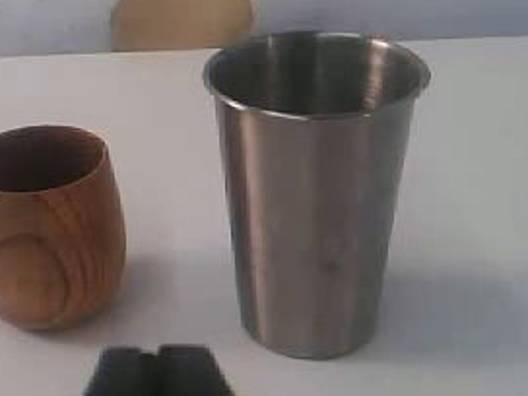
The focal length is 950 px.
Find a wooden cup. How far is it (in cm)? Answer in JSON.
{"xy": [39, 198], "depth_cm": 37.8}
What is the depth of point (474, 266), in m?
0.450
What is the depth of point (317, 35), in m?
0.399
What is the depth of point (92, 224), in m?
0.390
